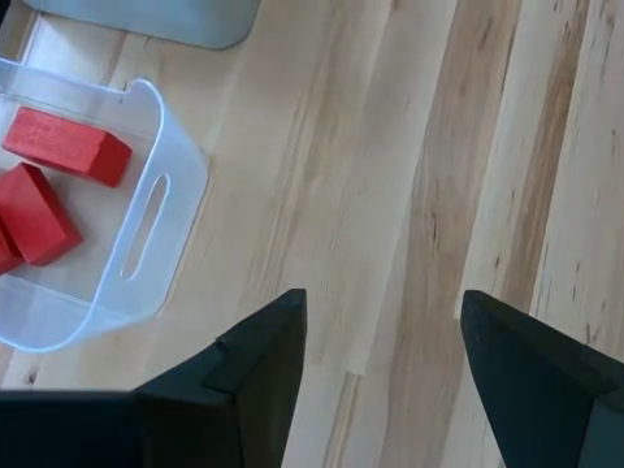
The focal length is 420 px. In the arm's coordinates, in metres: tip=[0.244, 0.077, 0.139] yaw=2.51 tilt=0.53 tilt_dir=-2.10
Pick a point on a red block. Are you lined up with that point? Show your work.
Red block: pixel (34, 216)
Spot straight below the gripper: (387, 313)
Error right in the image ~ -0.221 m
Error up in the image ~ 0.061 m
Image right, in the arm's axes = (cos(yaw), sin(yaw)) = (cos(2.51), sin(2.51)) = (-0.807, 0.590)
Image up, in the arm's axes = (-sin(yaw), cos(yaw)) = (-0.590, -0.807)
Move = error right * image right + error up * image up = -0.221 * (-0.807, 0.590) + 0.061 * (-0.590, -0.807) = (0.142, -0.180) m
New position = tip + move = (0.244, 0.077) + (0.142, -0.180) = (0.386, -0.103) m
Length of the move = sqrt(0.142**2 + (-0.180)**2) = 0.229 m
Lined up (within 0.02 m)? 0.229 >= 0.02, so no
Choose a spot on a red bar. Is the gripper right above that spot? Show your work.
Red bar: pixel (57, 142)
Spot straight below the gripper: (387, 313)
Error right in the image ~ -0.201 m
Error up in the image ~ 0.105 m
Image right, in the arm's axes = (cos(yaw), sin(yaw)) = (cos(2.51), sin(2.51)) = (-0.807, 0.590)
Image up, in the arm's axes = (-sin(yaw), cos(yaw)) = (-0.590, -0.807)
Move = error right * image right + error up * image up = -0.201 * (-0.807, 0.590) + 0.105 * (-0.590, -0.807) = (0.100, -0.203) m
New position = tip + move = (0.244, 0.077) + (0.100, -0.203) = (0.344, -0.126) m
Length of the move = sqrt(0.100**2 + (-0.203)**2) = 0.226 m
Lined up (within 0.02 m)? 0.226 >= 0.02, so no
